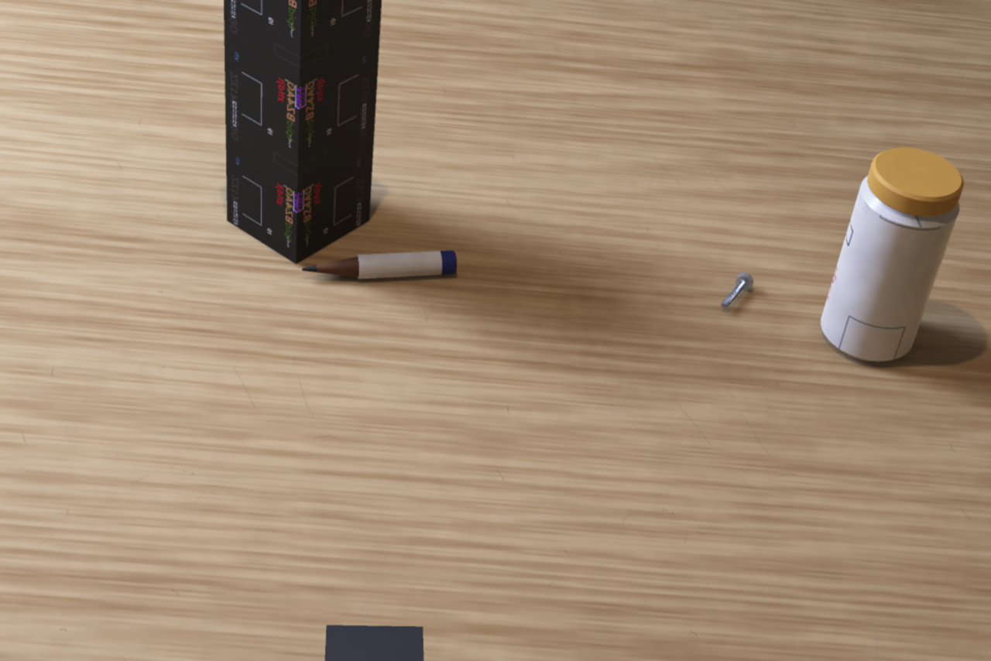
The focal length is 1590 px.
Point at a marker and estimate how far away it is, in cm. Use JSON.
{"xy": [392, 265], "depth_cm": 107.5}
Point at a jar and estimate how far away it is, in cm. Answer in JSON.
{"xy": [892, 254], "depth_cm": 100.3}
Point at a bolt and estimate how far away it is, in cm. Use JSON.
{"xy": [741, 285], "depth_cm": 110.4}
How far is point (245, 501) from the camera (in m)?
0.92
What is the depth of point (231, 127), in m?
1.06
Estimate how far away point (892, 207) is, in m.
0.99
